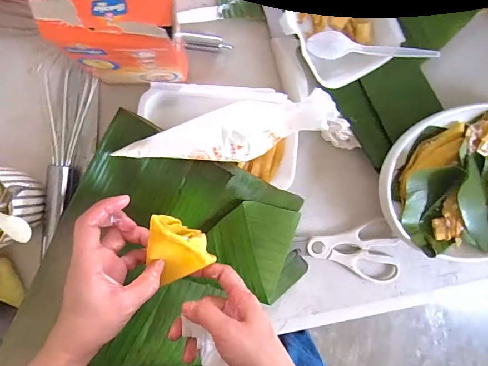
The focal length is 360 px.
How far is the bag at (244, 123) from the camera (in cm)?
39.2
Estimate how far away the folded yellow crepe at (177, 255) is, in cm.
37.0
